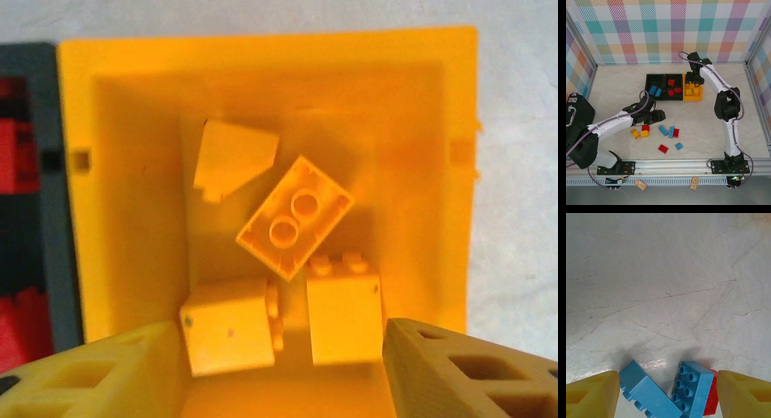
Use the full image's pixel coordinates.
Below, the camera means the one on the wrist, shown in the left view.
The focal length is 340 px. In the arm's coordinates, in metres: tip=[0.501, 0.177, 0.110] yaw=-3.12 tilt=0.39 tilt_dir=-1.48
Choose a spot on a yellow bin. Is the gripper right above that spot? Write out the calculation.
Yellow bin: pixel (131, 157)
Spot straight below the gripper: (283, 277)
Error right in the image ≈ -0.054 m
Error up in the image ≈ 0.052 m
Image right, in the arm's axes = (cos(yaw), sin(yaw)) = (cos(-3.12), sin(-3.12)) = (-1.000, -0.022)
Image up, in the arm's axes = (-sin(yaw), cos(yaw)) = (0.022, -1.000)
Move = error right · image right + error up · image up = -0.054 · (-1.000, -0.022) + 0.052 · (0.022, -1.000) = (0.055, -0.051) m
Goal = tip + move = (0.501, 0.177) + (0.055, -0.051) = (0.556, 0.126) m
Distance to move = √(0.055² + (-0.051)²) = 0.075 m
Lined up (within 0.02 m)? 0.075 ≥ 0.02, so no
